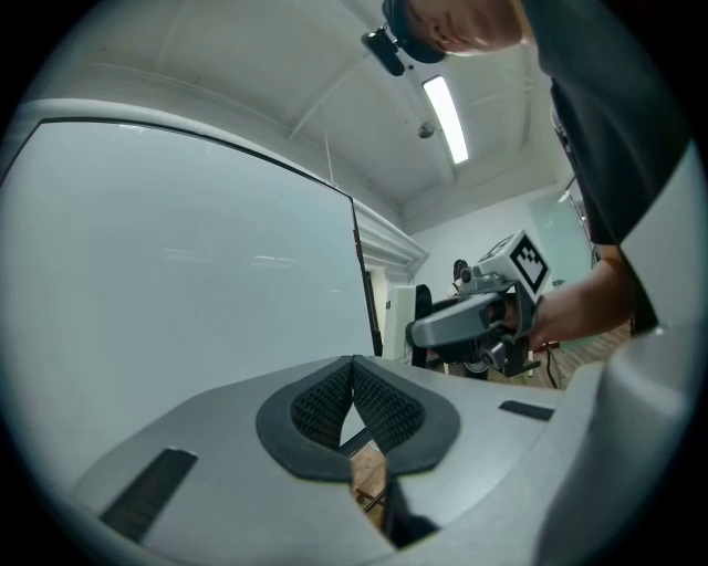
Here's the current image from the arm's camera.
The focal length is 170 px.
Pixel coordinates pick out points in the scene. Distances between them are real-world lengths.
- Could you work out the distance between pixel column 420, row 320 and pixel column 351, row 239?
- 21.8 inches
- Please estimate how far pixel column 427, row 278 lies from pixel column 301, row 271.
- 118.4 inches
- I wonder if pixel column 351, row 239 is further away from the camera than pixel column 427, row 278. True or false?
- False
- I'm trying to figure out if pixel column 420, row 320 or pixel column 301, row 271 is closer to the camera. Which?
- Pixel column 420, row 320
